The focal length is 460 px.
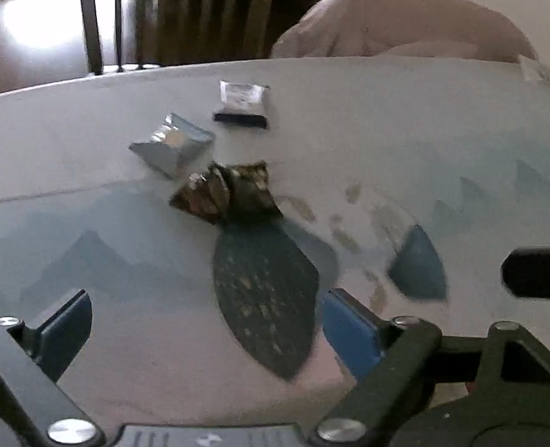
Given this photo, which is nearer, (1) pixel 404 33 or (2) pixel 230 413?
(2) pixel 230 413

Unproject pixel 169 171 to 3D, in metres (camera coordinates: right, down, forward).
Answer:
(-0.109, -0.054, 0.468)

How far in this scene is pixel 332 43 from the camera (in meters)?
0.863

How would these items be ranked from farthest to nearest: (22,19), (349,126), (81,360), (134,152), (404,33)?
(22,19) > (404,33) > (349,126) > (134,152) > (81,360)

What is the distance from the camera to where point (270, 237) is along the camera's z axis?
45.5cm

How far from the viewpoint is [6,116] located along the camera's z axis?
18.77 inches

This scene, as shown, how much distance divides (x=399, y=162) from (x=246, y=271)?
0.249 meters

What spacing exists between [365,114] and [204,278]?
0.318 m

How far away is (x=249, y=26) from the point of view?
38.62 inches

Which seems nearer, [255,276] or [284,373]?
[284,373]

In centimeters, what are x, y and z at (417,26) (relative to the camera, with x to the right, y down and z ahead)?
(29.4, -37.9, 82.3)

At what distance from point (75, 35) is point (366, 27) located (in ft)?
4.980

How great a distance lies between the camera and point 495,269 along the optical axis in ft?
1.592

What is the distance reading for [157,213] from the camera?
1.457ft

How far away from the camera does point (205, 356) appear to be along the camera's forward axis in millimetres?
373

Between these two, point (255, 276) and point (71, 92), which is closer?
point (255, 276)

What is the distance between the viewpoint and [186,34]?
1906 mm

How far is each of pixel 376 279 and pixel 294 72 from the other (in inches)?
12.64

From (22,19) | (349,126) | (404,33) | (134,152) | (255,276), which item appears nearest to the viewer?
(255,276)

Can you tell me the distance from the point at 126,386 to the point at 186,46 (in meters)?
1.822

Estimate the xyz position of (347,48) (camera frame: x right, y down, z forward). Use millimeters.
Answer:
(152, -341, 860)

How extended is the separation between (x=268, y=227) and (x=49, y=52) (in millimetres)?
1723

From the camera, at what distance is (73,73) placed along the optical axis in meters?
1.630
